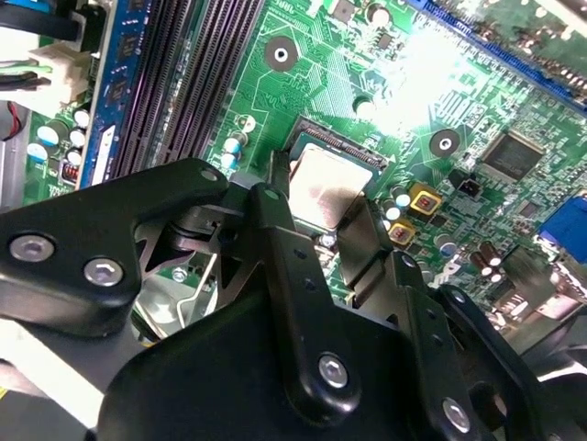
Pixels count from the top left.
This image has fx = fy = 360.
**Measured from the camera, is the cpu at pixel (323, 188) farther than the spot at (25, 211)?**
Yes.

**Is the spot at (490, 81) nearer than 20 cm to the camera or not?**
Yes.

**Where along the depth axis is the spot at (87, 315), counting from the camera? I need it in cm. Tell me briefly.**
The depth is 6.1 cm.

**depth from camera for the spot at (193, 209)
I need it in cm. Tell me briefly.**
10.5 cm.

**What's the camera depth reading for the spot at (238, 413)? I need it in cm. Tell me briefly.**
The depth is 5.7 cm.

